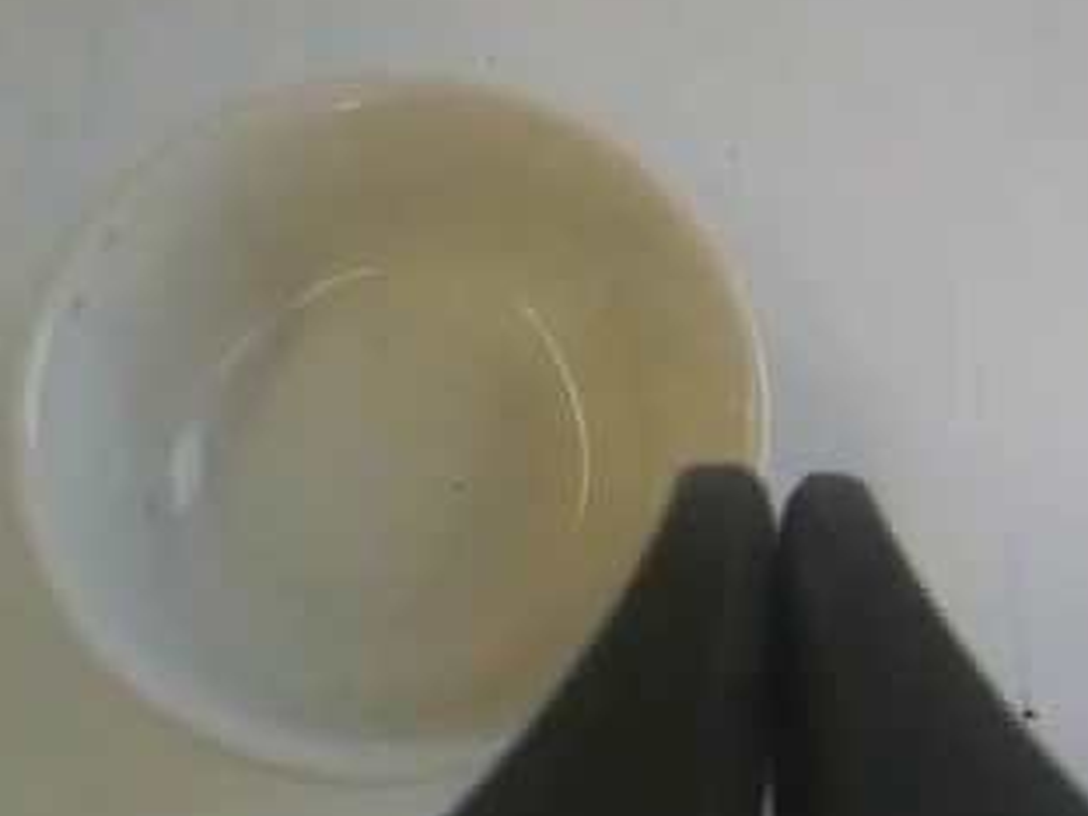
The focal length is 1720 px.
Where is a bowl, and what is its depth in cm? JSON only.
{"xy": [383, 358], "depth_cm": 37.3}
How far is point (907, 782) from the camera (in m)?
0.082
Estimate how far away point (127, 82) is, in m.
0.396
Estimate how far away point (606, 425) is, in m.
0.372
